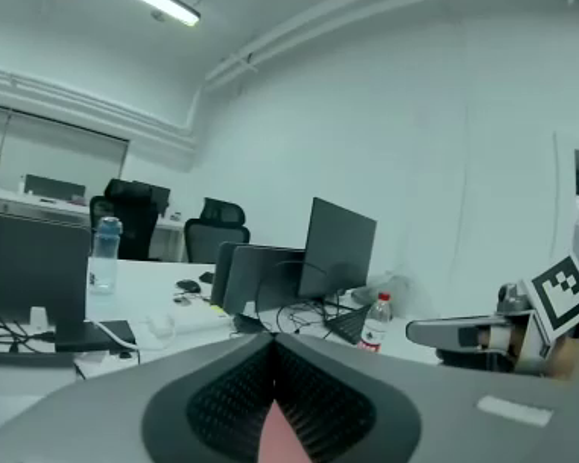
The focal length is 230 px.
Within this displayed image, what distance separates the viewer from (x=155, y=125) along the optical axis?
2645 millimetres

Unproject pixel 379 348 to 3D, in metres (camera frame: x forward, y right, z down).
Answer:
(0.591, 0.253, 0.328)

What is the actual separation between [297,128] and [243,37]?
164.3 cm

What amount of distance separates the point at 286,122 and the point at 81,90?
2.402 m

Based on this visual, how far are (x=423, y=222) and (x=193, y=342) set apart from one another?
4.315ft

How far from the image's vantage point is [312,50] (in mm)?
2061

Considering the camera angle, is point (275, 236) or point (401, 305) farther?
point (275, 236)

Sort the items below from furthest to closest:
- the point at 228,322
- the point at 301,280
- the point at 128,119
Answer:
1. the point at 128,119
2. the point at 301,280
3. the point at 228,322

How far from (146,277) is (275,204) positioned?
4.646 feet

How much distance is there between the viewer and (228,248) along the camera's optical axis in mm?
721

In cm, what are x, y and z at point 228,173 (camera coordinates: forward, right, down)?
(271.7, -75.1, -71.9)

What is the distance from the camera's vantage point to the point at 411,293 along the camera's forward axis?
111.3 centimetres

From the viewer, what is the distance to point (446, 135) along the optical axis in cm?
120.8

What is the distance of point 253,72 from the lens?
2768 mm

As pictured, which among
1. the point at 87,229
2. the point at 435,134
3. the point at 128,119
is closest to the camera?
the point at 87,229

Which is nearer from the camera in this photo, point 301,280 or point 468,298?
point 301,280

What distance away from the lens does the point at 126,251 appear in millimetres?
1551

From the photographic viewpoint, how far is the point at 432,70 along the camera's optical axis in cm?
126.2

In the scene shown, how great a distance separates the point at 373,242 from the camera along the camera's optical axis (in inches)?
47.95

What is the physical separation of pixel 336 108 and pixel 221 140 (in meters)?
1.855

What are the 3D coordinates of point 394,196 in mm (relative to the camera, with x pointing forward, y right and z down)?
(1404, 675, -220)

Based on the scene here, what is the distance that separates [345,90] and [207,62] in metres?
2.482

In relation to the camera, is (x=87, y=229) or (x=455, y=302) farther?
(x=455, y=302)
